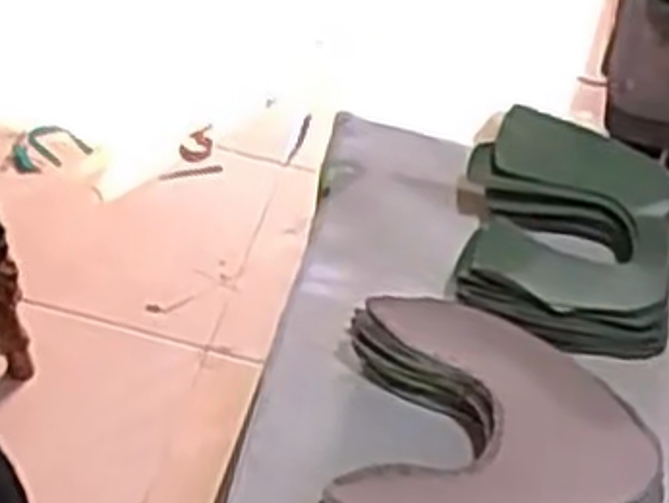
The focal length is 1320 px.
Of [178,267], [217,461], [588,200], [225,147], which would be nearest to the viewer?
[588,200]

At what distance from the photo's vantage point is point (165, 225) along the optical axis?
2.006 metres

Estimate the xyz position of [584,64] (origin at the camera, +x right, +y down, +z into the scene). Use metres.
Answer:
(0.474, -0.353, 2.546)

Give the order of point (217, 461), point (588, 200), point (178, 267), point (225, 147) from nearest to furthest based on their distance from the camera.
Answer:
point (588, 200) → point (217, 461) → point (178, 267) → point (225, 147)

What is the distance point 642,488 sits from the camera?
0.695 metres

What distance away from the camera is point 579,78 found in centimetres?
257.8

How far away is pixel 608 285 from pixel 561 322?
3.7cm

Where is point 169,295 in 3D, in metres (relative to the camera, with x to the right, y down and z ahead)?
(-0.238, 0.062, 1.894)

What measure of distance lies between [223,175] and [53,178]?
0.265m

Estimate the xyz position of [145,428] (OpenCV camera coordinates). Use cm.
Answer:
(-25.8, 24.2, 179.8)

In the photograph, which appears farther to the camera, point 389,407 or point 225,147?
point 225,147

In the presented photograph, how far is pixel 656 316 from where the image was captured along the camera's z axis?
0.817 metres

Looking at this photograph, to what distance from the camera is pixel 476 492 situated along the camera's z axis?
67.8 cm

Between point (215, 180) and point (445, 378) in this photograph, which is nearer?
point (445, 378)

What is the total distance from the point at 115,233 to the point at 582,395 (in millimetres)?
1343

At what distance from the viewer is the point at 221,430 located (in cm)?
176.5

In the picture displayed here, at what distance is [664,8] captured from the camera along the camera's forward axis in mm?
1138

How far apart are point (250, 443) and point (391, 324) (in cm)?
10.8

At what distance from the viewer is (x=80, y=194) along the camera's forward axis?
204.2 cm

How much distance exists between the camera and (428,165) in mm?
935

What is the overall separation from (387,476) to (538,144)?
301mm

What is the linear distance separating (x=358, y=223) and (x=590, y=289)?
17.2cm

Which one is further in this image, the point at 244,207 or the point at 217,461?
the point at 244,207
